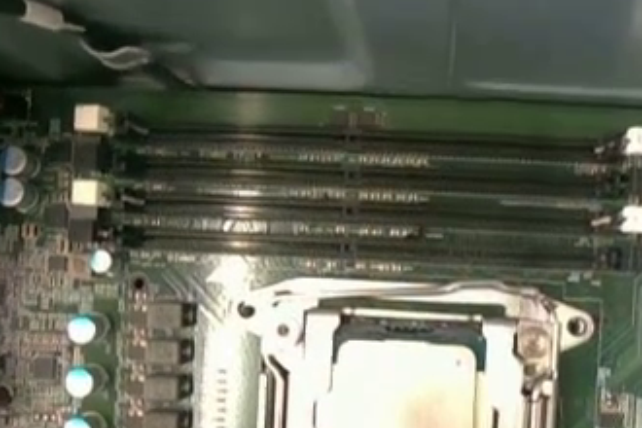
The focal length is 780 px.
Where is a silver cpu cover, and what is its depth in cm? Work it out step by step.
Pixel: (407, 392)
Edge pixels: (263, 408), (553, 421)
Span in the image = √((553 - 263)² + (421 - 408)²) = 290 px
Physical span ≈ 8.1 cm
Depth = focal length × physical span / span in the image = 780 × 8.1 / 290 = 21.8 cm
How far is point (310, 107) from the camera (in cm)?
22.1
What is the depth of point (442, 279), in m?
0.219
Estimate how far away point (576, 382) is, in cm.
21.9
